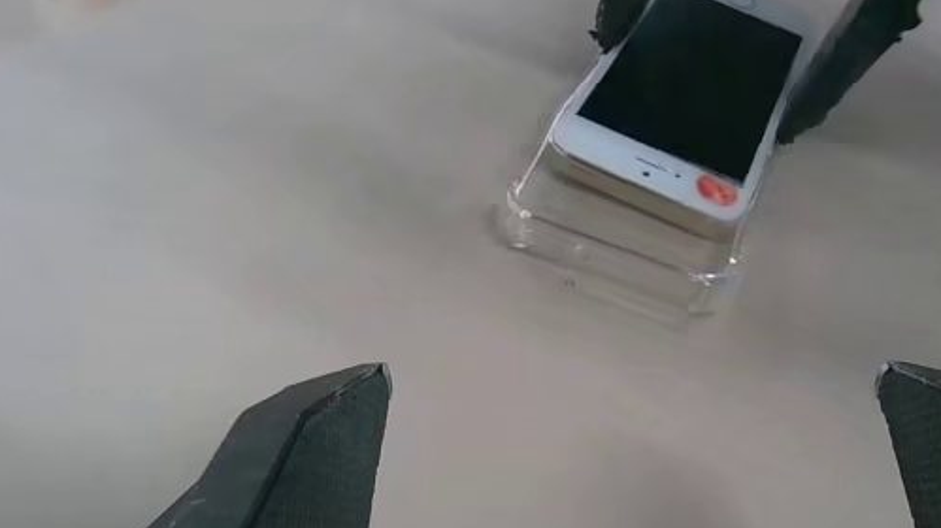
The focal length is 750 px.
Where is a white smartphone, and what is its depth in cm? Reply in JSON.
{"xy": [670, 127], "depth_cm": 19.7}
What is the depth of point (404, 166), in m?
0.183
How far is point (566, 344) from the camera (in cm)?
16.0
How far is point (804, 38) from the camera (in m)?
0.247
